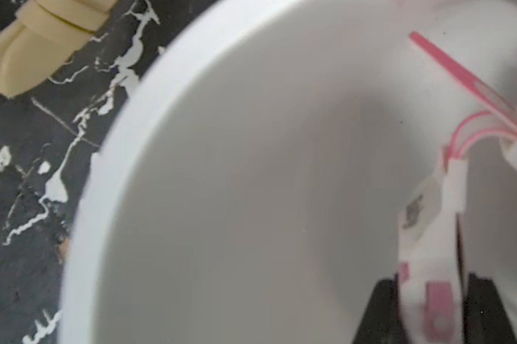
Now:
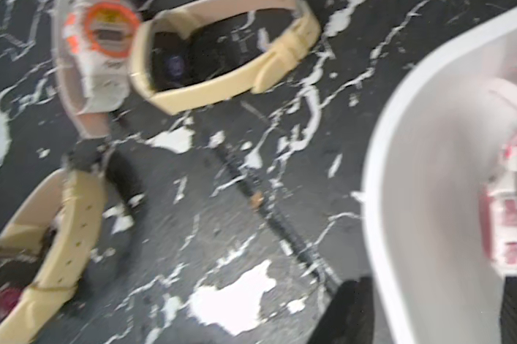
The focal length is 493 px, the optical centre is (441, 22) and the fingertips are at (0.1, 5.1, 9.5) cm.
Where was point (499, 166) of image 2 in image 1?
[434, 183]
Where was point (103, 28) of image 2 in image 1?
out of view
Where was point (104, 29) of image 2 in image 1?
out of view
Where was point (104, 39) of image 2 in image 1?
out of view
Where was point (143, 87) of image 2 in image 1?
out of view
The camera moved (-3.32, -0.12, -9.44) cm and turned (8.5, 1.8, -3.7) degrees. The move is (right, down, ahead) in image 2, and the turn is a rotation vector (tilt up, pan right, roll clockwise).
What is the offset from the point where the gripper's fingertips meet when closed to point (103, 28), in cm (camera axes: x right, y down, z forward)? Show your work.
In image 1: out of view, so can't triangulate
Depth by eye ~ 22.5 cm
Right of the camera = (x - centre x) * depth / focal length = (103 - 441) * 22.5 / 493 = -15.4 cm
Down from the camera = (y - centre y) * depth / focal length = (28 - 22) * 22.5 / 493 = 0.3 cm
From the fingertips = (right, down, depth) - fingertips = (-15.4, 0.3, 22.5) - (0.1, 5.1, 9.5) = (-15.5, -4.8, 13.0) cm
If I closed now, would that point be between the fingertips? no
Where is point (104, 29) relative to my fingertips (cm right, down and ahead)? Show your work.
In image 1: out of view, so can't triangulate
Depth by eye ~ 22.6 cm
Right of the camera = (x - centre x) * depth / focal length = (104 - 441) * 22.6 / 493 = -15.4 cm
Down from the camera = (y - centre y) * depth / focal length = (29 - 22) * 22.6 / 493 = 0.3 cm
From the fingertips = (right, down, depth) - fingertips = (-15.4, 0.3, 22.6) - (0.1, 5.1, 9.5) = (-15.5, -4.8, 13.1) cm
If I closed now, would that point be between the fingertips? no
